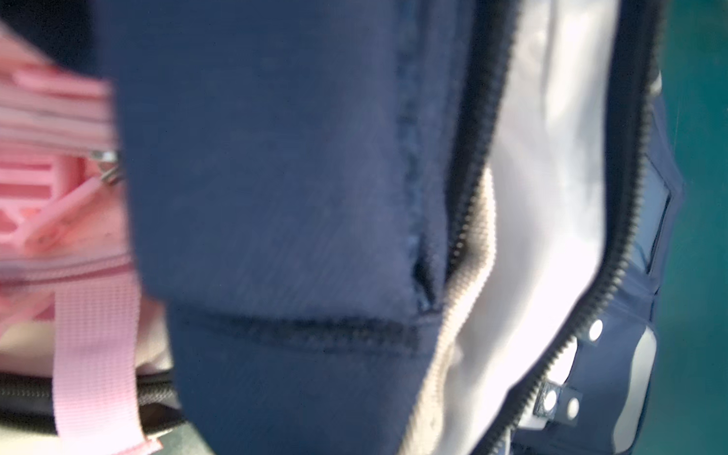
What's the range from the camera to the spot at column 32, row 319? It's 12.1 cm away.
Of the spot at column 713, row 344 and the spot at column 156, row 415, which lies nearer to the camera? The spot at column 156, row 415 is in front.
Distance from camera to the spot at column 78, row 140: does it exceed 5.7 cm? True or false? True
